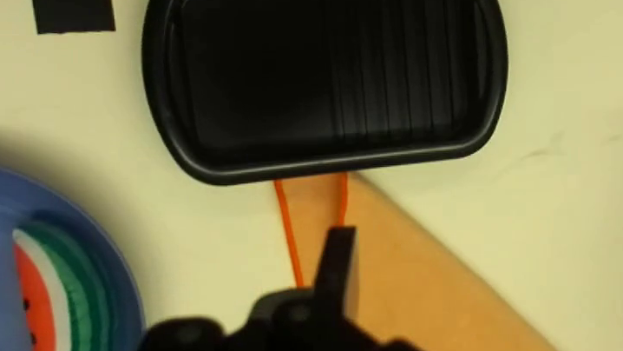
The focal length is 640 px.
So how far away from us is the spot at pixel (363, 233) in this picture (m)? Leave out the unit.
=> 0.498
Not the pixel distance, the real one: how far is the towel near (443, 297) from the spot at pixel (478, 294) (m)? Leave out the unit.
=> 0.030
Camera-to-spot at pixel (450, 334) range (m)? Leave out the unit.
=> 0.522
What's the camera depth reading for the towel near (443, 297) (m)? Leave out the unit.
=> 0.515
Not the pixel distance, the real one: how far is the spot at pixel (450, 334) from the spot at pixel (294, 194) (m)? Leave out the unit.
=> 0.178
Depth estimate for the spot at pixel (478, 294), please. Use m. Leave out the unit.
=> 0.517
